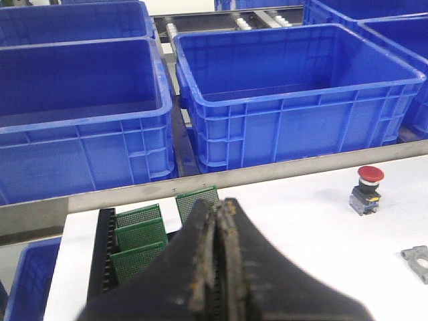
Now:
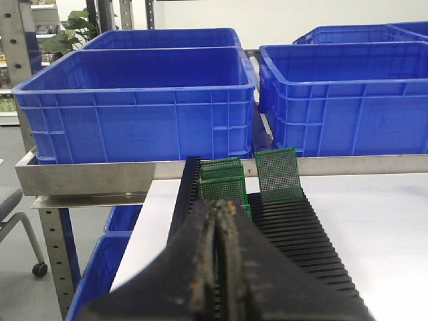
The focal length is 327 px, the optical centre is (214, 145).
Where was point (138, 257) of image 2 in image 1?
out of view
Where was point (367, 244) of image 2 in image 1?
hidden
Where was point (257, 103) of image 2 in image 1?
[177, 99]
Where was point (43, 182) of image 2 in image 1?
out of view
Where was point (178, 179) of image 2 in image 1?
[97, 209]
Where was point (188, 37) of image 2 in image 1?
[92, 13]
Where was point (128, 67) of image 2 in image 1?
[20, 68]
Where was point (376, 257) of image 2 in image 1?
hidden
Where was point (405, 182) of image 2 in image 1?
[322, 186]
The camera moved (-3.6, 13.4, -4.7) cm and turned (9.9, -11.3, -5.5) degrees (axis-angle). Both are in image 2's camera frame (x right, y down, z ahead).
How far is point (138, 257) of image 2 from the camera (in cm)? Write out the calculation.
Match in image 1: out of view, so can't triangulate
Depth by eye: about 42.4 cm
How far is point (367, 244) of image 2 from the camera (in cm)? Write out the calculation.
Match in image 1: hidden, so can't triangulate
Depth by eye: about 42.8 cm
